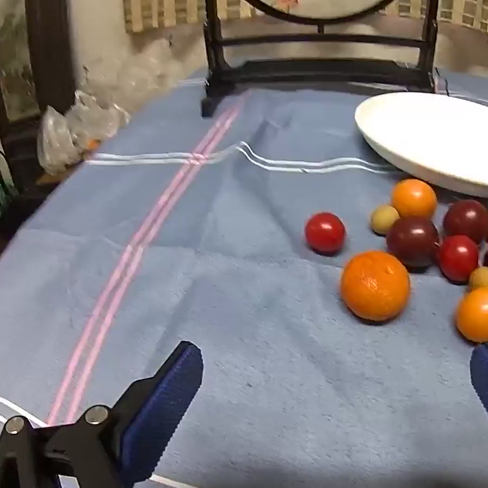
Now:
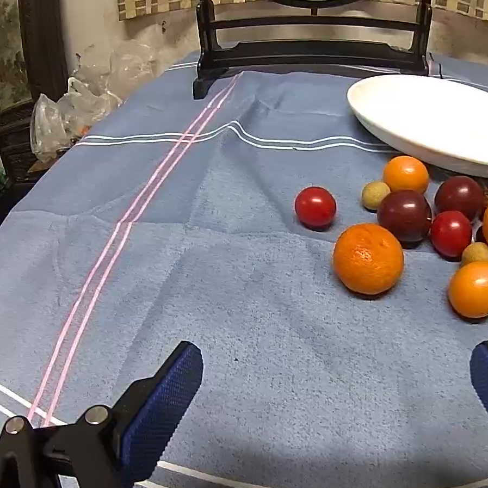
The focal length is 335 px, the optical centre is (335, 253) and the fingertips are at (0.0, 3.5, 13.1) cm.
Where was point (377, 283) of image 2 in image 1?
[384, 310]
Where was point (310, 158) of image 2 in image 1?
[319, 180]
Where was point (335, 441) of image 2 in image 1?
[345, 463]
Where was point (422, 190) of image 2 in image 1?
[430, 214]
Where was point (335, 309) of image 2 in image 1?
[345, 335]
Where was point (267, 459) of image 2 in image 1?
[280, 480]
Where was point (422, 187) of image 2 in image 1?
[430, 211]
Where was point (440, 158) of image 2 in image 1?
[448, 180]
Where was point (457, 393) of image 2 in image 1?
[463, 416]
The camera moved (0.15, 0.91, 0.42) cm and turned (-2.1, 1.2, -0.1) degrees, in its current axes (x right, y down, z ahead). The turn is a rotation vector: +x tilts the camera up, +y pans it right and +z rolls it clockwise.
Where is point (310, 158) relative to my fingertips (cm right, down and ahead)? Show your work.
In image 1: (319, 180)
Lens distortion: too large to triangulate
Depth by eye ≈ 31.1 cm
Right of the camera ≈ -2.3 cm
Down from the camera ≈ -9.0 cm
Offset = (right, down, depth) - fingertips = (-2.3, -9.0, 31.1) - (0.0, 3.5, 13.1) = (-2.3, -12.5, 18.0) cm
Between the fingers? no
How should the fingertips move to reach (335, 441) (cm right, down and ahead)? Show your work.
In image 1: (345, 463)
Lens distortion: too large to triangulate
Depth by eye ≈ 14.4 cm
Right of the camera ≈ 0.0 cm
Down from the camera ≈ 9.1 cm
Offset = (right, down, depth) - fingertips = (0.0, 9.1, 14.4) - (0.0, 3.5, 13.1) = (0.0, 5.6, 1.3) cm
Between the fingers? no
